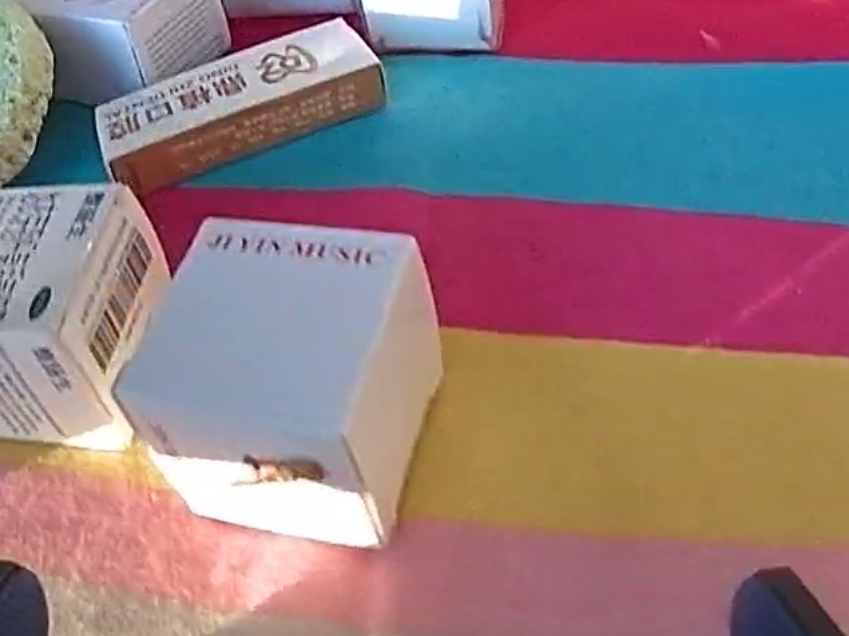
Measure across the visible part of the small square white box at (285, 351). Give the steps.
Real span ≈ 5.3 cm
Opposite edges: (245, 524), (315, 227)
Span in pixels = √((315 - 245)² + (524 - 227)²) = 305 px
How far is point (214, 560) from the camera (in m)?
0.144
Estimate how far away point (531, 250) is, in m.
0.184
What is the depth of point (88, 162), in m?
0.222
